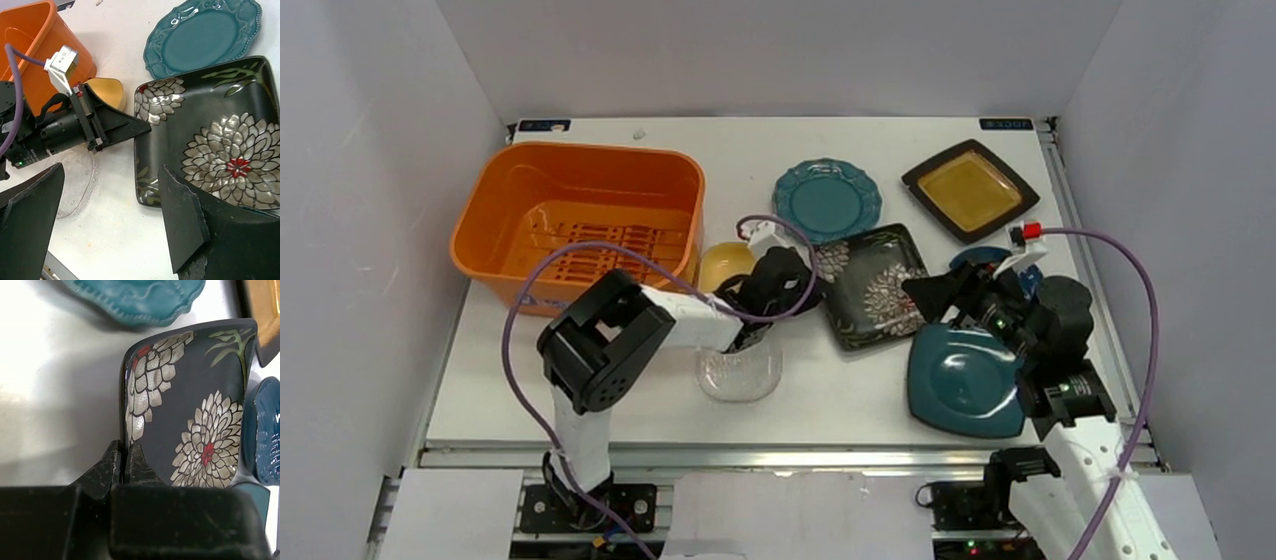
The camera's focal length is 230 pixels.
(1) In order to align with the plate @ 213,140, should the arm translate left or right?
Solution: Right, I think.
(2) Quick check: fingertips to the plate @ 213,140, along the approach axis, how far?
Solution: 12.6 centimeters.
